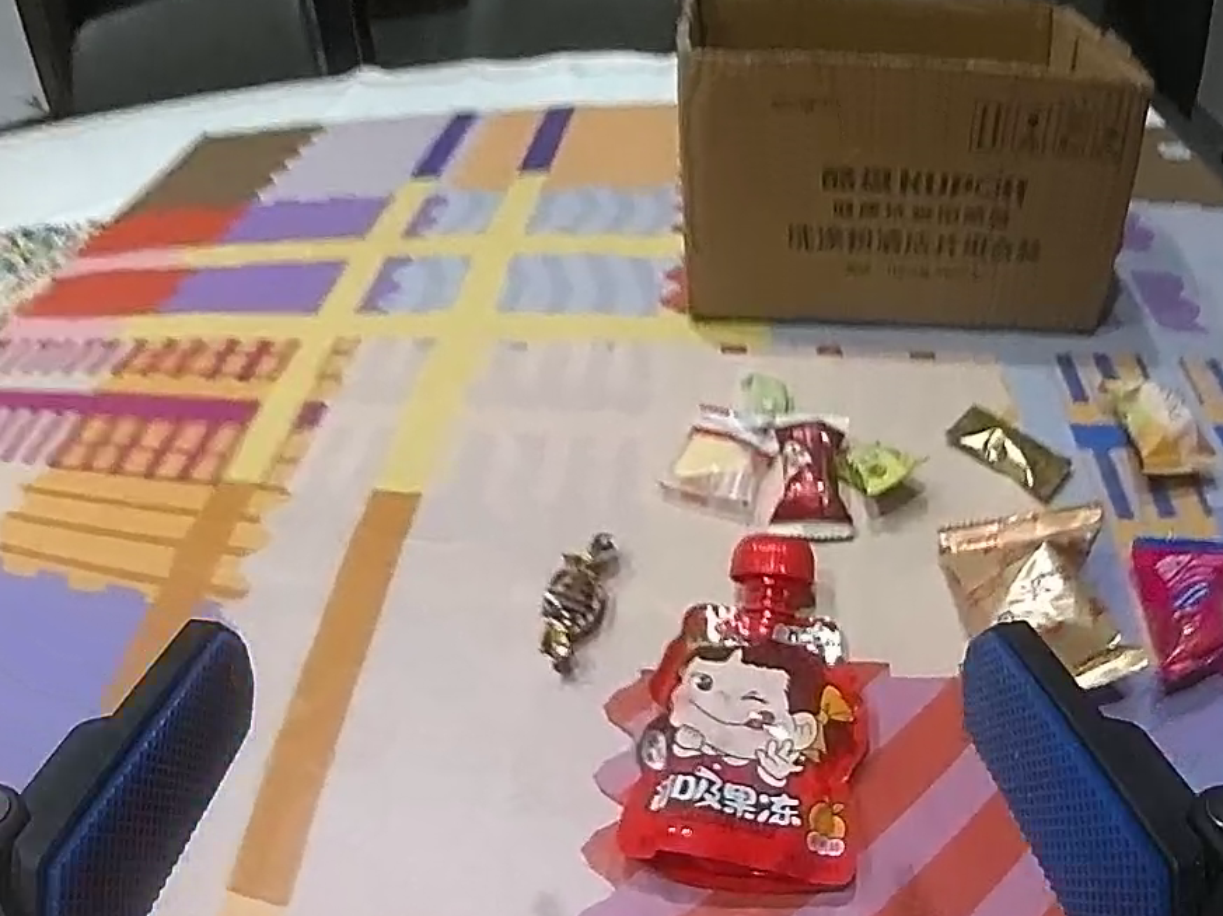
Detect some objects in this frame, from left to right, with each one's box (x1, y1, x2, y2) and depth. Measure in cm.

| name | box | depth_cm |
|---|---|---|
| brown wrapped candy | [539, 532, 619, 678] | 31.5 |
| red jelly pouch | [616, 605, 867, 894] | 25.8 |
| red candy packet | [765, 416, 855, 541] | 34.3 |
| gold snack packet | [937, 504, 1152, 689] | 28.0 |
| gold snack packet | [947, 406, 1072, 503] | 36.3 |
| gold snack packet | [1101, 371, 1213, 478] | 33.0 |

